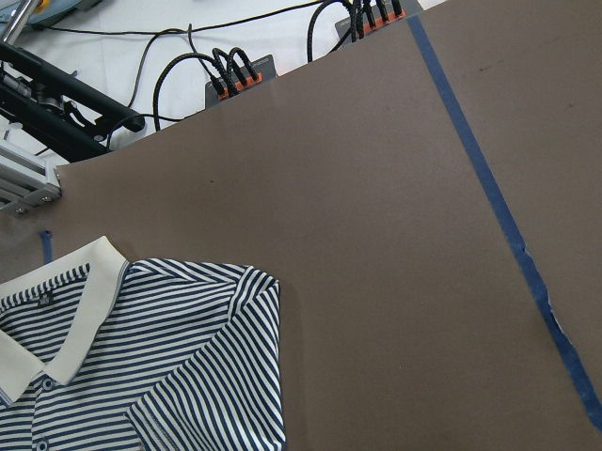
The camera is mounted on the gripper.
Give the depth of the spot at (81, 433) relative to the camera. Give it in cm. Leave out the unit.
35.8
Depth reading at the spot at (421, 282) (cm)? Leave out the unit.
31.6
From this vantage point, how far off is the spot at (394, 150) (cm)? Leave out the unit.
35.4
